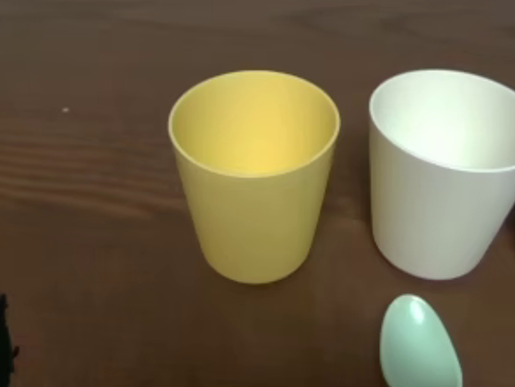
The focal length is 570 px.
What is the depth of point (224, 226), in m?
0.252
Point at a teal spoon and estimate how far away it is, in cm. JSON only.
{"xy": [420, 368], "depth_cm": 23.6}
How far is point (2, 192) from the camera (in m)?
0.334
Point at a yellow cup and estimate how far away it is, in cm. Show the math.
Location: (253, 120)
Edges: (220, 273), (266, 71)
Apparent span = sqrt((266 - 220)**2 + (273 - 71)**2) = 207 px
Actual span ~ 10.2 cm
Distance from the camera = focal length * actual span / apparent span = 570 * 10.2 / 207 = 28.1 cm
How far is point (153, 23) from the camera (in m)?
0.507
